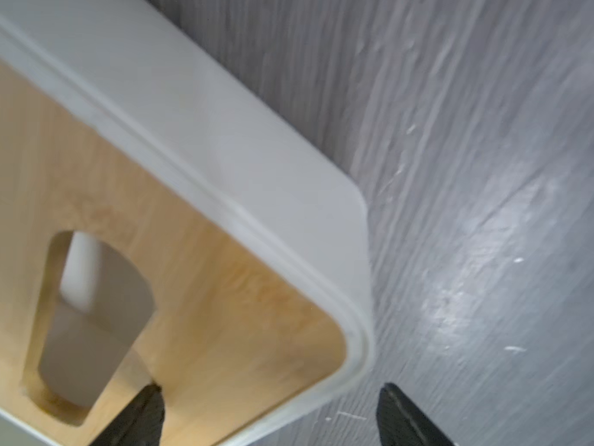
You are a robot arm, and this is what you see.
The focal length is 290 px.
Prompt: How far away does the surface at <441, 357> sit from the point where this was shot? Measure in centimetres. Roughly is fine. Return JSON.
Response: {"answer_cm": 14}

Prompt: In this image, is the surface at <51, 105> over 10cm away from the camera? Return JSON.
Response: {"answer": false}

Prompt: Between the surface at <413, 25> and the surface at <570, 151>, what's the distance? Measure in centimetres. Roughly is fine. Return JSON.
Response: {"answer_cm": 6}

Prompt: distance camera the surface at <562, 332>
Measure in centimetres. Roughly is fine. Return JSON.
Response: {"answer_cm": 12}

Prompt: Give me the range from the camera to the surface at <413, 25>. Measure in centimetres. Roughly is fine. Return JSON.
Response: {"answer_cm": 8}

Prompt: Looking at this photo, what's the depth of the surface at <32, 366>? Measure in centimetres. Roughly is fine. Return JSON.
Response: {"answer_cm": 11}

